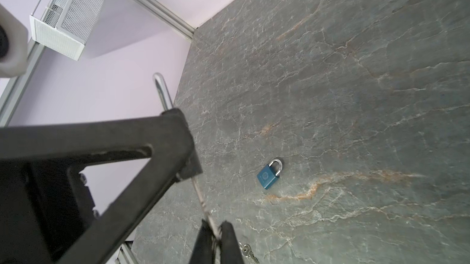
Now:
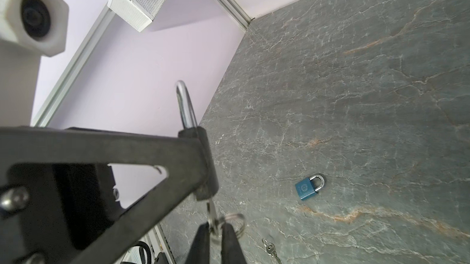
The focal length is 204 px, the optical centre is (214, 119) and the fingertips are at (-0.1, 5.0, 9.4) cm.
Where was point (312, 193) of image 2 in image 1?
[274, 179]
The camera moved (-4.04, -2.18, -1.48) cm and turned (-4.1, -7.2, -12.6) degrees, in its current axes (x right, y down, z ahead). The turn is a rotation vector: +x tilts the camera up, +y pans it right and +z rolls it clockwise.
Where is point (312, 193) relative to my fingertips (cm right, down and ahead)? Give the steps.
Same point in image 1: (274, 179)
Lens distortion: small
With the camera's turn undone = (274, 179) rotated by (4.1, 7.2, 12.6) degrees = (288, 180)
Disparity in x = 288 - 312 = -24 px
Pixels from centre = 288 - 214 = 74 px
Depth = (focal length * move right - pixels from centre * move ahead) / disparity = (204 * (-4.04) - 74 * (-1.48)) / (-24) = (-824.16 - (-109.52)) / (-24) = -714.64 / (-24) = 29.8 cm
Right of the camera: about 14.4 cm
Down from the camera: about 10.1 cm
From the fingertips = (right, down, depth) - fingertips = (14.4, 10.1, 29.8) - (-0.1, 5.0, 9.4) = (14.5, 5.1, 20.4) cm
Between the fingers? no
